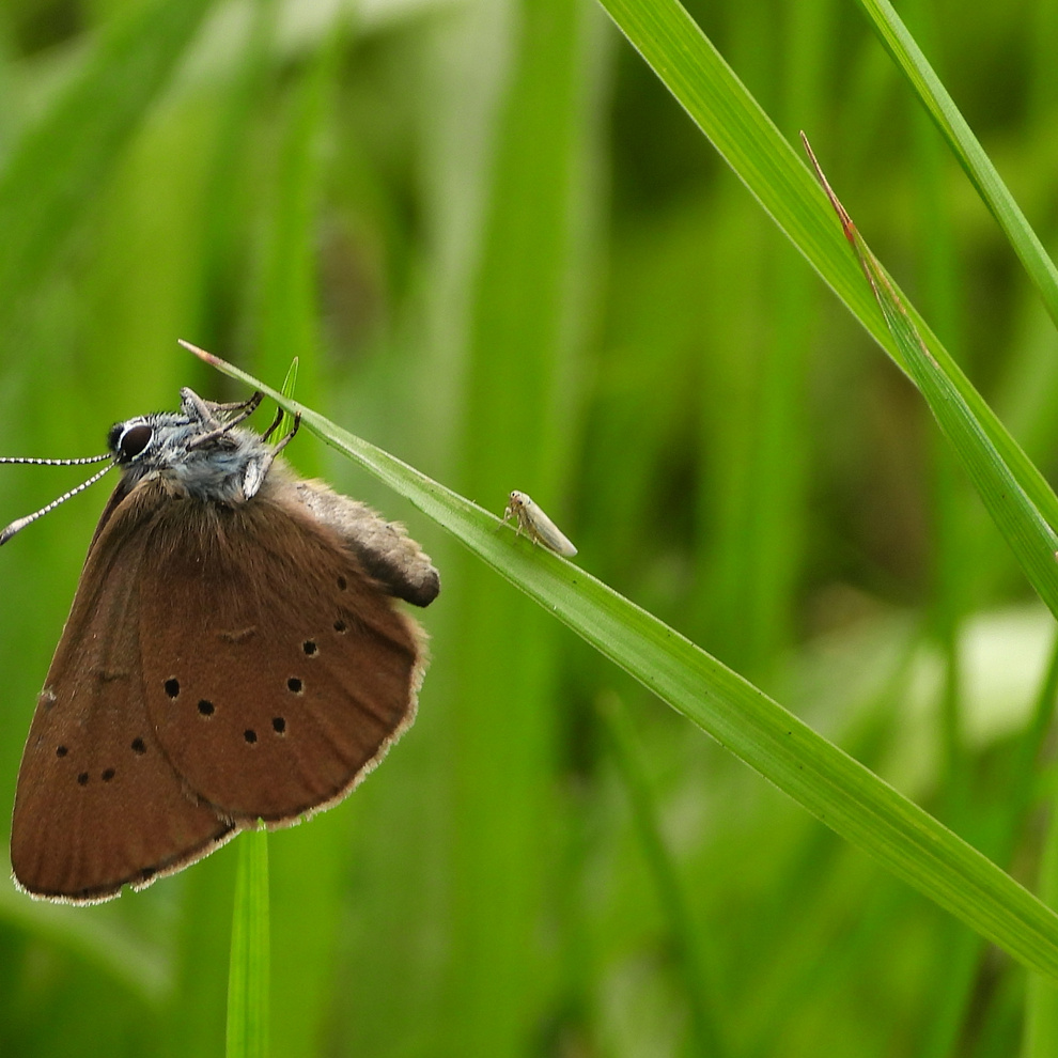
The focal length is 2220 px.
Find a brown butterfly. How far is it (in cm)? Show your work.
Location: (209, 655)
Edge pixels: (83, 900), (296, 421)
Size in the image = sqrt((296 - 83)^2 + (900 - 421)^2) = 524 px
Physical size ≈ 2.1 cm
Depth = focal length * physical size / size in the image = 2220 * 2.1 / 524 = 8.9 cm
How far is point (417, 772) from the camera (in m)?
0.119
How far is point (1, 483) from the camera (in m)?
0.118
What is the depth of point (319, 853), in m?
0.098
